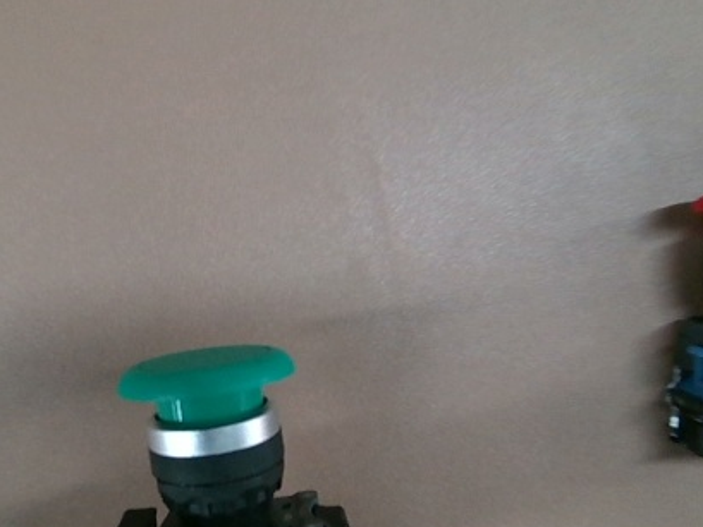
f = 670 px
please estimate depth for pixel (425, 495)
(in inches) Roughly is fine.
8 in.
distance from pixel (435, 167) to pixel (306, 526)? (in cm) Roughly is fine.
12 cm.
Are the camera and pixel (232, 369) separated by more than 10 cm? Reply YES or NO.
YES.
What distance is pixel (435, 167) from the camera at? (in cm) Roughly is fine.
21 cm.
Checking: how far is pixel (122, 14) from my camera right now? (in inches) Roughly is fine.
8 in.
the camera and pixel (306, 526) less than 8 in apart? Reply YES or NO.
YES.
